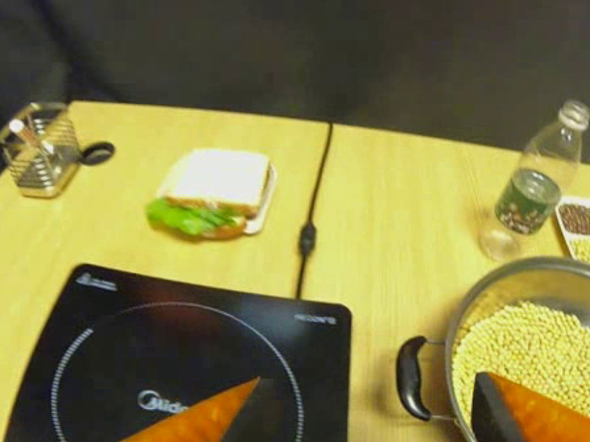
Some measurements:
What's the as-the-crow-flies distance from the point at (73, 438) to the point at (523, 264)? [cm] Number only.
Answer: 44
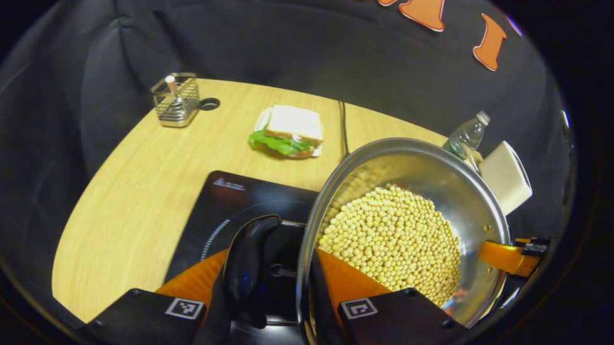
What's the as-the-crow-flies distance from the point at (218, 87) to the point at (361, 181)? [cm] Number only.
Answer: 45
